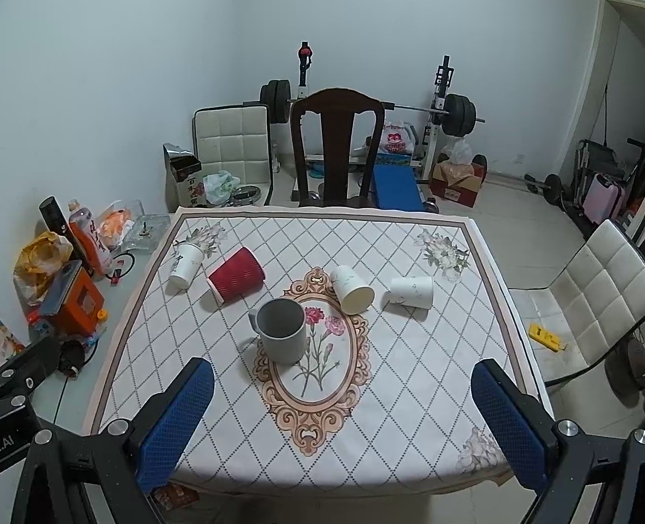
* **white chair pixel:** column 601, row 293
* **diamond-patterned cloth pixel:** column 395, row 383
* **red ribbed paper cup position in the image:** column 237, row 275
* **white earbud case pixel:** Not in frame
